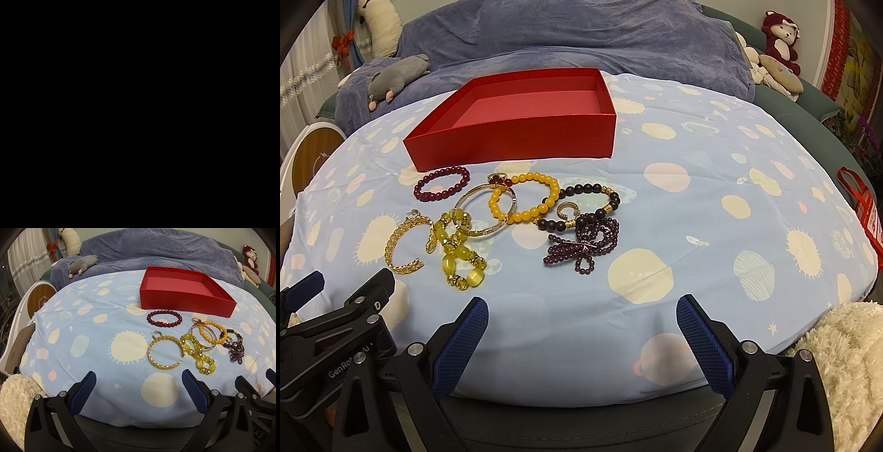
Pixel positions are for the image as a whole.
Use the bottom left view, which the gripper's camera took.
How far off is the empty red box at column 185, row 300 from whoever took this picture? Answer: Approximately 19.5 cm.
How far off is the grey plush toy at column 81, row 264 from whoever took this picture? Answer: Approximately 78.9 cm.
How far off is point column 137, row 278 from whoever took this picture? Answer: Approximately 37.6 cm.
